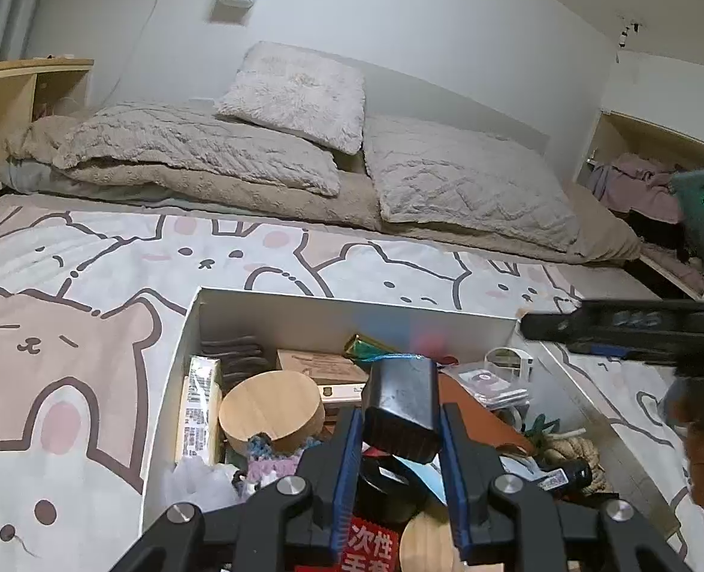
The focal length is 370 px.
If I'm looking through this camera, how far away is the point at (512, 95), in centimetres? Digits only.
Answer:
117
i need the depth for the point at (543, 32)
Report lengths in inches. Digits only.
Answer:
41
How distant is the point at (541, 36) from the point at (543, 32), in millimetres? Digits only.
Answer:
23
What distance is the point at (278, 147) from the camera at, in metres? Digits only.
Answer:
0.80
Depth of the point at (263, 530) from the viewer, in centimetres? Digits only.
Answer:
6
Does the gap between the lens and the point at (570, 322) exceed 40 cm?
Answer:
Nope
